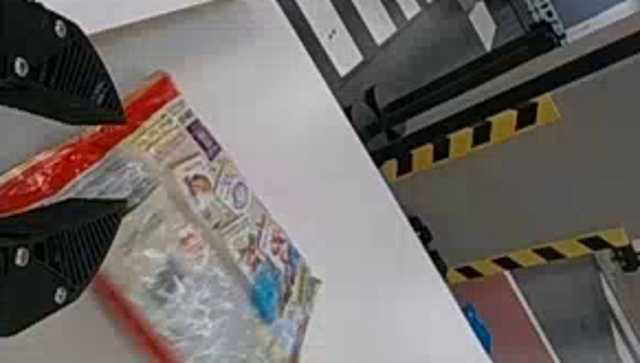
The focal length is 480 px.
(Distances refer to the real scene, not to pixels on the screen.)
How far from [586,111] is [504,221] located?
0.590 meters

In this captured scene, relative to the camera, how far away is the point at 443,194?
2330 mm

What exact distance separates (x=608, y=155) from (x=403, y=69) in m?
1.519

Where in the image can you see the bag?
[216,282]

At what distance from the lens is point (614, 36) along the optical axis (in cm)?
234.6

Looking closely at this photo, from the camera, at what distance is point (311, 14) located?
2.393 m

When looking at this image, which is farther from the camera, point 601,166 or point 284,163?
point 601,166

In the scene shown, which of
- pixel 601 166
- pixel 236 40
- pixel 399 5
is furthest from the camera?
pixel 399 5

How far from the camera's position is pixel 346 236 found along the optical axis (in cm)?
51.9

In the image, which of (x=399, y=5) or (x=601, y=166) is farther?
(x=399, y=5)

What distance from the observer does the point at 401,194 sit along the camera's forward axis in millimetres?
2410

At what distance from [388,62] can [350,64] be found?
57.2 cm

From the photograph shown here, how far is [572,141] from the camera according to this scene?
202.6 cm

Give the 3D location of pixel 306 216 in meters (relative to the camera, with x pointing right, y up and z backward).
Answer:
(-0.014, -0.034, -0.468)

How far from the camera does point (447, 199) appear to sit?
91.80 inches

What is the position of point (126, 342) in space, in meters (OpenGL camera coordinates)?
(-0.118, -0.098, -0.283)

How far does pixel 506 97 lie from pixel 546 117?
32.81 inches

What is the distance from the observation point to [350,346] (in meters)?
0.456
